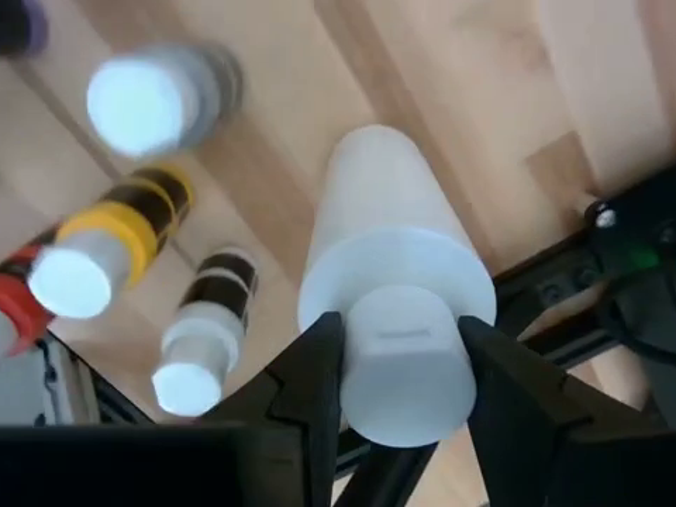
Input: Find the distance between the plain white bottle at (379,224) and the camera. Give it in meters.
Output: Along the camera's viewing axis, the plain white bottle at (379,224) is 0.109 m out.
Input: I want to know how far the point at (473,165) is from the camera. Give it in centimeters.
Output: Measured from the camera, the point at (473,165) is 24.4 cm away.
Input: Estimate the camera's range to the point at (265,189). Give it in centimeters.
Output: From the viewpoint of this photo, the point at (265,189) is 24.7 cm away.
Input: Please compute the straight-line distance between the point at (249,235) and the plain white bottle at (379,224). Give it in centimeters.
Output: From the point at (249,235) to the plain white bottle at (379,224) it is 16.1 cm.
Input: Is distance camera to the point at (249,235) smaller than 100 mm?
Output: no
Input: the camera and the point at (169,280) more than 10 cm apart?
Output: yes
